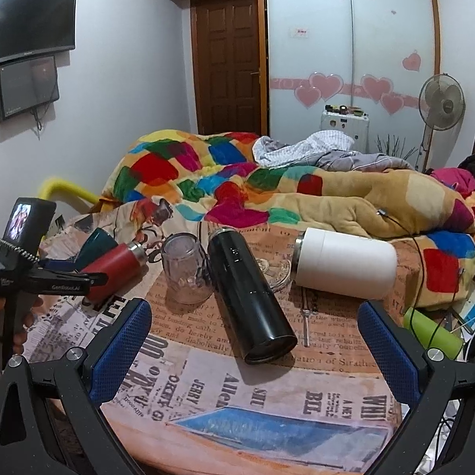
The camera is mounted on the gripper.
Suppose two copies of the fan slid sideways at the same speed in opposite directions. Which way, left or right, is the one that exits the photo first going?
right

A person stands across from the camera looking straight at it. To that person, is the green bottle at <431, 330> on the right or left side of the black flask at <250, 292>?
left

To tow the black flask at <250, 292> farther from the fan, which way should the robot drag it, left or right?
left

If this photo were mirrored left-to-right, would the red flask at <113, 267> appear on the left or right of the green bottle at <431, 330>?
right

If a sensor reports each object's distance from the lens in meters, which reading would be higher, the fan or the black flask at <250, 292>?
the fan

Suppose the fan and the red flask at <113, 267> were aligned directly in front of the lens, one behind the other. Which would hide the other, the fan or the red flask at <113, 267>?
the red flask

